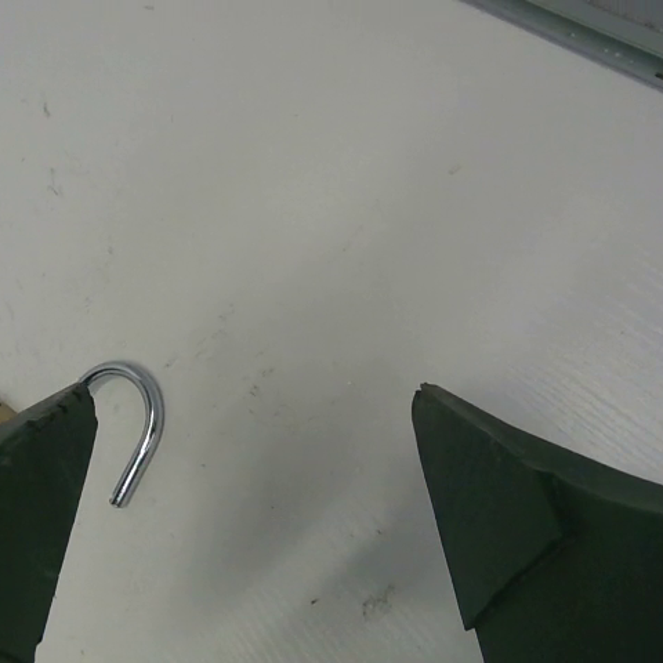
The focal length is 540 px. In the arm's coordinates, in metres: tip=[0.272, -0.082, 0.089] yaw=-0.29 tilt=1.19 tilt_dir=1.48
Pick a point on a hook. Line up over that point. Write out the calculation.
Hook: pixel (100, 373)
Where the gripper would land: (338, 424)
Offset right in the image ≈ -0.122 m
Offset up in the image ≈ 0.029 m
Image right, in the arm's axes = (cos(yaw), sin(yaw)) = (cos(-0.29), sin(-0.29)) = (0.958, -0.286)
Image up, in the arm's axes = (-sin(yaw), cos(yaw)) = (0.286, 0.958)
Move = offset right × image right + offset up × image up = -0.122 × (0.958, -0.286) + 0.029 × (0.286, 0.958) = (-0.109, 0.063) m
Target = tip + move = (0.272, -0.082) + (-0.109, 0.063) = (0.163, -0.019) m
Length of the move = √((-0.109)² + 0.063²) = 0.126 m
Already lined up (within 0.02 m)? 0.126 ≥ 0.02, so no
